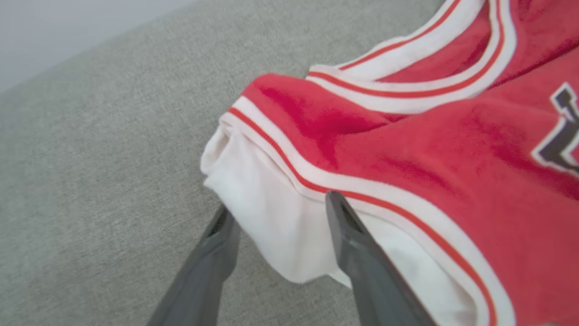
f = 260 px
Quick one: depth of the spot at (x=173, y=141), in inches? 6.3 in.
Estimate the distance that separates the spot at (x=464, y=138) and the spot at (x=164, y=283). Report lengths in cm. 16.6 cm.
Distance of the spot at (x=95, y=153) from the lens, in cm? 16.4 cm.
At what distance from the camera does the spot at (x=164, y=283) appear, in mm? 130 mm.
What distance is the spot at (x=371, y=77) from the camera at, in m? 0.153 m.
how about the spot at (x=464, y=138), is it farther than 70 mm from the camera Yes.
